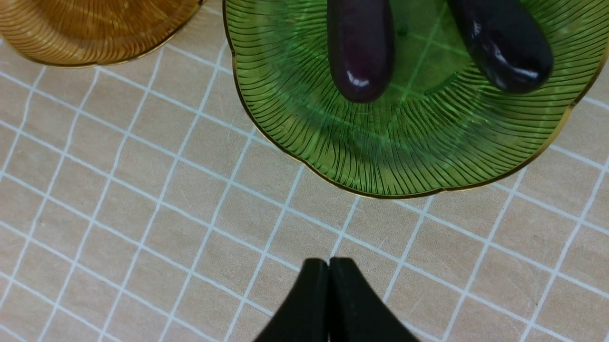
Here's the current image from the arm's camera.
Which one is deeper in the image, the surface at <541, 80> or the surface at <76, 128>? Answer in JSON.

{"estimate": "surface at <76, 128>"}

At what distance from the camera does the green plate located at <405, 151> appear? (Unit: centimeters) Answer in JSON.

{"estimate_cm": 31.9}

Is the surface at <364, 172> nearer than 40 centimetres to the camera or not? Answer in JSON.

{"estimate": true}

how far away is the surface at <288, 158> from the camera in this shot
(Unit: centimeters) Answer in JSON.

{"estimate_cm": 33.8}

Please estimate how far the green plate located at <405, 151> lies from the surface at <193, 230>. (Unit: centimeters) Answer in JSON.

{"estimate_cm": 17.8}

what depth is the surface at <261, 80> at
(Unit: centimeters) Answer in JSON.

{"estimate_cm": 32.2}

